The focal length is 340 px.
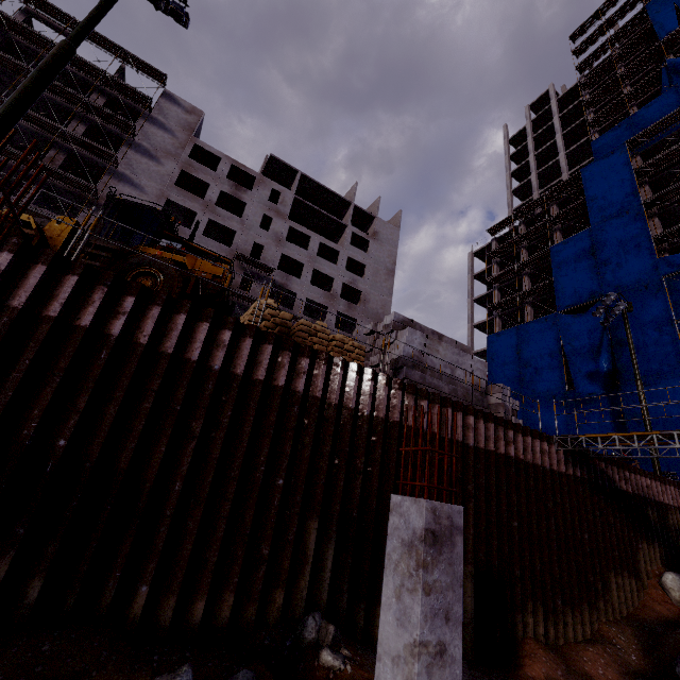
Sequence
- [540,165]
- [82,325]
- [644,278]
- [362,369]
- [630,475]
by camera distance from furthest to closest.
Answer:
[540,165]
[644,278]
[630,475]
[362,369]
[82,325]

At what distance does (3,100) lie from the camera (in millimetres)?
26750

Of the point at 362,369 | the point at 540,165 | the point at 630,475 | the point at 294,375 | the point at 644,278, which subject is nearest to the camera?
the point at 294,375

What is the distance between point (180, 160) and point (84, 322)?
35.3m

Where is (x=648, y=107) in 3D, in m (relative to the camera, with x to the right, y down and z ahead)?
(33.08, -24.88, 36.44)

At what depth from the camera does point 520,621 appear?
9.63 meters

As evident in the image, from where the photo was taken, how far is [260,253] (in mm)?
39219

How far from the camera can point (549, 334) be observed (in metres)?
33.1

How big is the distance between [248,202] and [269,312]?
106 feet

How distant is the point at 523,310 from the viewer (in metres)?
40.0

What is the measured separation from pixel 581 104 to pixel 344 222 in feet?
124

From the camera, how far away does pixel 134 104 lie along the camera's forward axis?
33781mm

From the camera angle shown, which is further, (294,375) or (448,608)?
(294,375)

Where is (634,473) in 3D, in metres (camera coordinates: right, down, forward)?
(13.48, 6.10, 15.55)

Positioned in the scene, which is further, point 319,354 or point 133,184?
point 133,184

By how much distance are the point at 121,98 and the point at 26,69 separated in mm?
6980

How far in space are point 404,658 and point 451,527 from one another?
1277 millimetres

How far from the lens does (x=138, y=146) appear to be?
108ft

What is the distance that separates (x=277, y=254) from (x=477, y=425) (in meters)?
31.1

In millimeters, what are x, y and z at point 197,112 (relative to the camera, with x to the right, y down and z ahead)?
(-15670, -24990, 37281)

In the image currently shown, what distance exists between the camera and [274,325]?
31.4 feet

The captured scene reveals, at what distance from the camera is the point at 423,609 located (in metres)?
3.37

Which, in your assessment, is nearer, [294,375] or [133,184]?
[294,375]
